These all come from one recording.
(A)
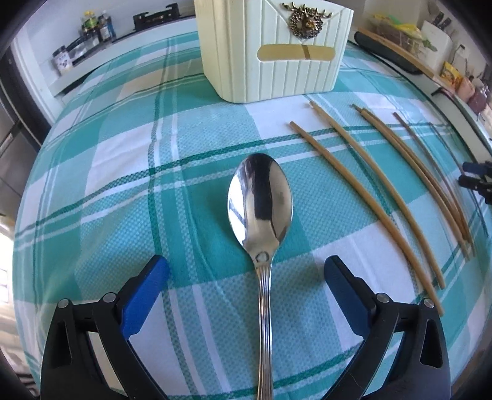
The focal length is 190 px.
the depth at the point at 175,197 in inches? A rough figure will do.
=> 5 in.
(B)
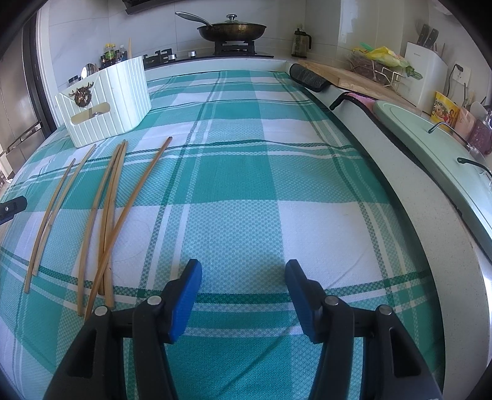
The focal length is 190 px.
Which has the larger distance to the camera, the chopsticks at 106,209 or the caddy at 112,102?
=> The caddy.
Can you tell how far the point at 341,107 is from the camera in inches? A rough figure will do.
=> 9 in.
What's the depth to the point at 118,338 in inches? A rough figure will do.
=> 2 in.
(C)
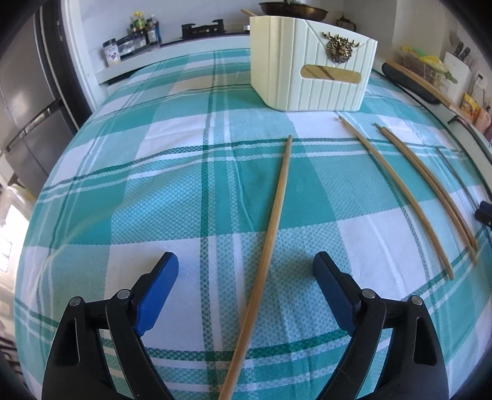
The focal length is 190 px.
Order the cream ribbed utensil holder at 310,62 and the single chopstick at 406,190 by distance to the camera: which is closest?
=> The single chopstick.
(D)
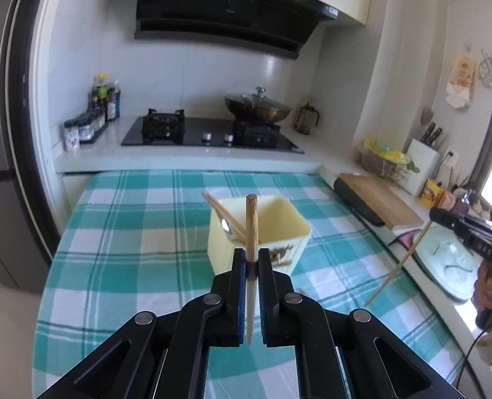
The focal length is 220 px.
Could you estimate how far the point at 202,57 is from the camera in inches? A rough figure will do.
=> 39 in.
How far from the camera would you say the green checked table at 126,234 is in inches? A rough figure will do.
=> 18 in.
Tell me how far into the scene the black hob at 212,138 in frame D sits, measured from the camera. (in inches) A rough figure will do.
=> 35 in.
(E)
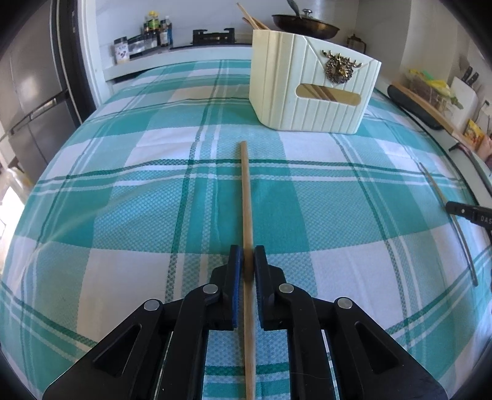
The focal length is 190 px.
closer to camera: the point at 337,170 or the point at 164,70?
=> The point at 337,170.
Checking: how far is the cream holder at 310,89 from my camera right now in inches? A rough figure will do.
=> 7 in.
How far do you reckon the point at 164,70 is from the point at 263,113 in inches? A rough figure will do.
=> 18 in.
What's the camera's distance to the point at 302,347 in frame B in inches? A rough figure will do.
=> 3 in.
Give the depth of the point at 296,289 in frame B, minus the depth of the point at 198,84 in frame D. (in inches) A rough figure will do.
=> -39 in.
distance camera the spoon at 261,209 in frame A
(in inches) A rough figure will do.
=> 4 in.
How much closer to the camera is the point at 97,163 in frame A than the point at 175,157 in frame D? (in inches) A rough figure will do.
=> 21 in.
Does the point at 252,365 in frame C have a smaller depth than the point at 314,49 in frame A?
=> Yep.
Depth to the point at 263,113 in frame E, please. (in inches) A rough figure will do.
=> 9 in.
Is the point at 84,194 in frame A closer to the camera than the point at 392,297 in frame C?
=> Nope.
